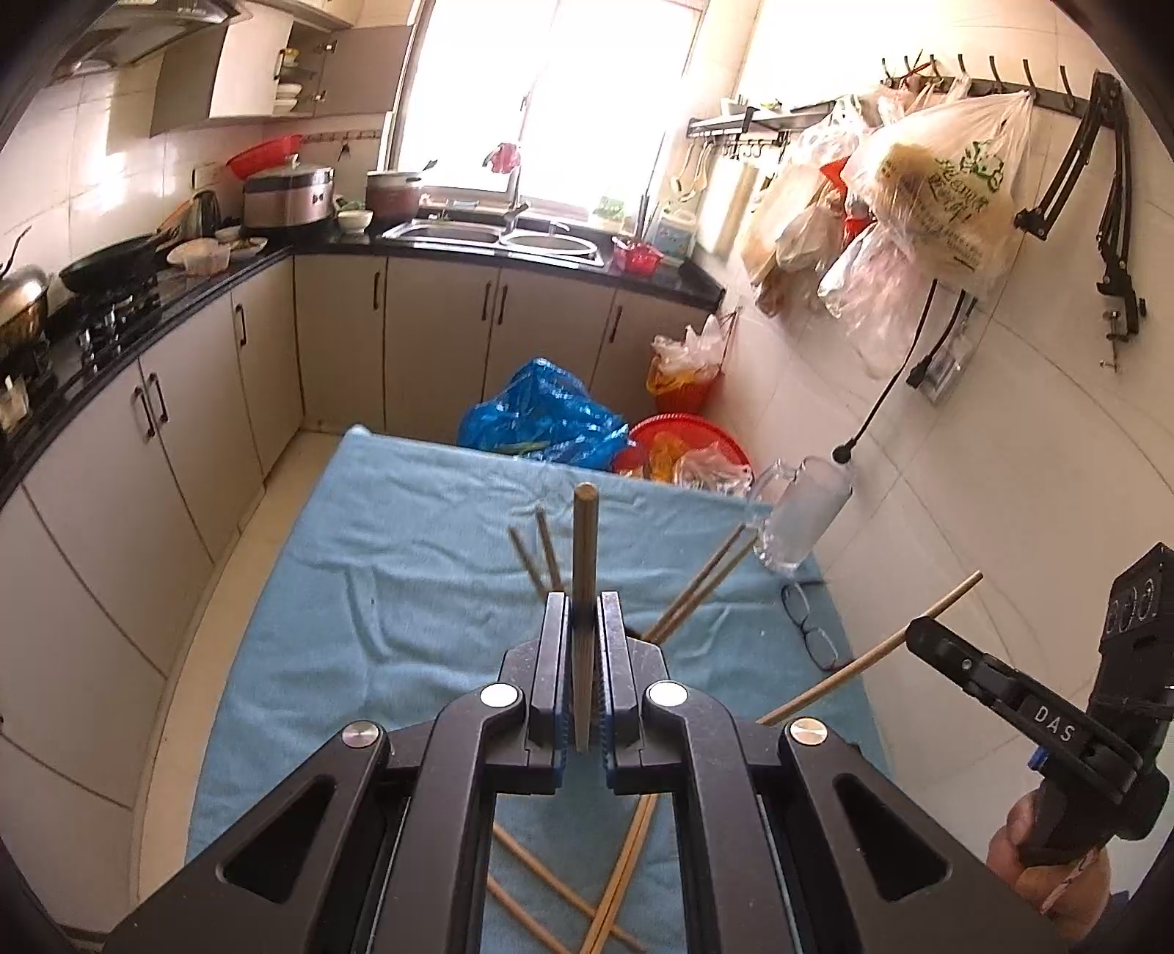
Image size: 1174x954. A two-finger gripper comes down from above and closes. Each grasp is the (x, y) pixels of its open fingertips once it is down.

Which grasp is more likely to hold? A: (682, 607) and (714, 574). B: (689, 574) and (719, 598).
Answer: B

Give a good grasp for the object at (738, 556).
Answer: [[693, 558], [730, 593]]

